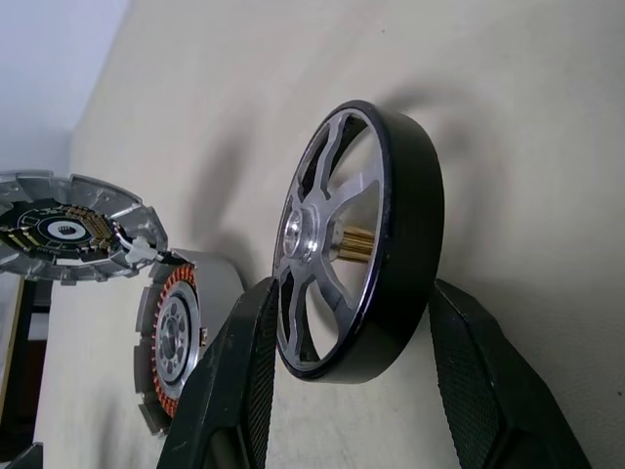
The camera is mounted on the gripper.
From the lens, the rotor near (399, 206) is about 7.7 cm away.
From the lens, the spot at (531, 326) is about 8.7 cm away.
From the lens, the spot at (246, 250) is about 20.5 cm away.
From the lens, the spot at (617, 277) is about 7.7 cm away.
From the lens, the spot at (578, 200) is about 8.4 cm away.
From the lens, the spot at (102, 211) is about 17.7 cm away.
